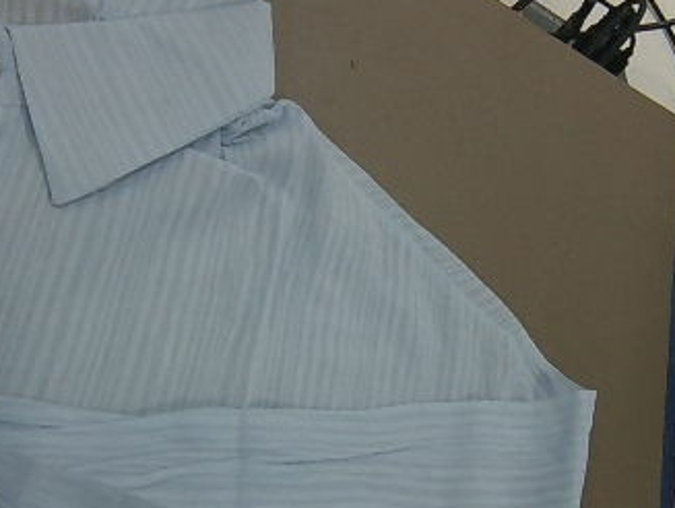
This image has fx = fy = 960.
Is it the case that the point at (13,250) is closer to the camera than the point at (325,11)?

yep

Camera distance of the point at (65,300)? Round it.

roughly 33cm

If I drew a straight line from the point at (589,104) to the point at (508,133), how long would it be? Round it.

roughly 7cm

